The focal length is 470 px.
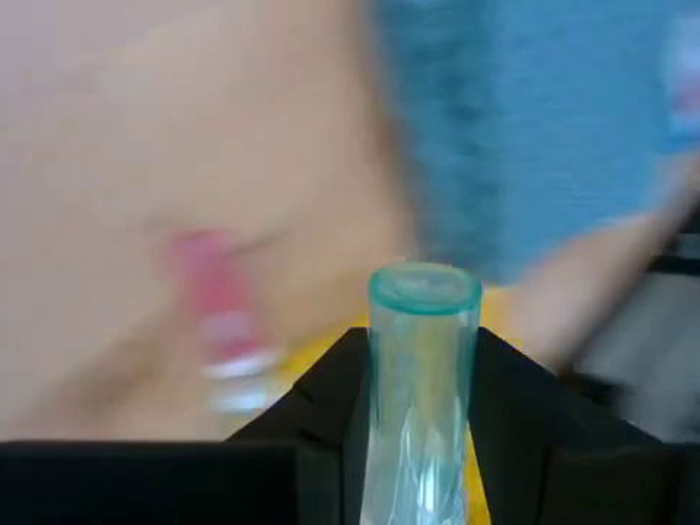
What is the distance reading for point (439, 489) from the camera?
0.322ft

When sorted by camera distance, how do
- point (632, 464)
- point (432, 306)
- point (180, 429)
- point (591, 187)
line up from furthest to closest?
1. point (591, 187)
2. point (180, 429)
3. point (432, 306)
4. point (632, 464)

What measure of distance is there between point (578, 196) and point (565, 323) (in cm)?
13.7

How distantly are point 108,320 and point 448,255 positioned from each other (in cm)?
19.2

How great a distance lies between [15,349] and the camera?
0.18 m

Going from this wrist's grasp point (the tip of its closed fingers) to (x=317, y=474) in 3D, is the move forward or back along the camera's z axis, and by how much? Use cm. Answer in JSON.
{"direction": "back", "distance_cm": 6.0}

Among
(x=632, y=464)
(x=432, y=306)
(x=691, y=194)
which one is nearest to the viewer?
(x=632, y=464)

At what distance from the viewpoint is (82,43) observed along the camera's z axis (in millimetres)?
181

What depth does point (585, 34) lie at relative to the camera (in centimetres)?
27.8

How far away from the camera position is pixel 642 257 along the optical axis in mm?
472

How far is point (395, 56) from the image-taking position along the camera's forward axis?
25.3cm

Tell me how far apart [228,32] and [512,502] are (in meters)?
0.21

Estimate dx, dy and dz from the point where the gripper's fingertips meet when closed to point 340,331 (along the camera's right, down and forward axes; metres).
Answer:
(-0.019, 0.021, 0.169)

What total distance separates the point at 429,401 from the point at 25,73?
0.597ft

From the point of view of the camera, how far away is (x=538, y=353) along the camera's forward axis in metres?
0.39

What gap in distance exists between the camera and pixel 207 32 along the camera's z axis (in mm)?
207

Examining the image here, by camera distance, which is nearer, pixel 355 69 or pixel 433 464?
pixel 433 464

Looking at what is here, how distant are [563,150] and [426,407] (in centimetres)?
25.9

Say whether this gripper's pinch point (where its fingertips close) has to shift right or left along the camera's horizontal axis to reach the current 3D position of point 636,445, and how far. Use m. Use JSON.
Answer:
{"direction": "right", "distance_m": 0.023}

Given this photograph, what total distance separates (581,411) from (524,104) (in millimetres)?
241

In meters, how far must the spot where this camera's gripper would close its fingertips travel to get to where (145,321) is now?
0.15

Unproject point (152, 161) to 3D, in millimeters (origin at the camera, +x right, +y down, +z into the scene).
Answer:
(-84, -43, 203)

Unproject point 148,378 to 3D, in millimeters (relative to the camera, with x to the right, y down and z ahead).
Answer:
(-92, 53, 217)

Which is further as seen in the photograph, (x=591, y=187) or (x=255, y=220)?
(x=591, y=187)

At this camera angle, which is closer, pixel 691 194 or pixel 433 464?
pixel 433 464

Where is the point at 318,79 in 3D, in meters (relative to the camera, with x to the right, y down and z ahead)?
(-0.016, -0.093, 0.242)

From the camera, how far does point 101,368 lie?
205mm
